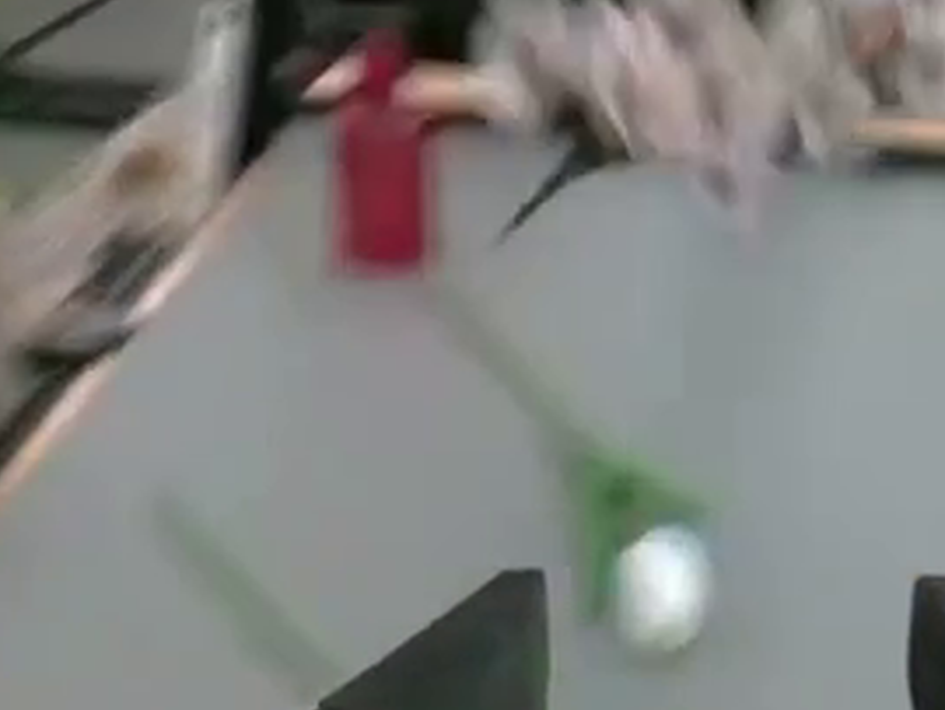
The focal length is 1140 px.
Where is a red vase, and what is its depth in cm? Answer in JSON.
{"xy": [383, 201], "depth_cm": 64.4}
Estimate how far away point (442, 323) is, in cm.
62.5
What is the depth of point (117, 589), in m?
0.45
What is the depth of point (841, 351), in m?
0.63
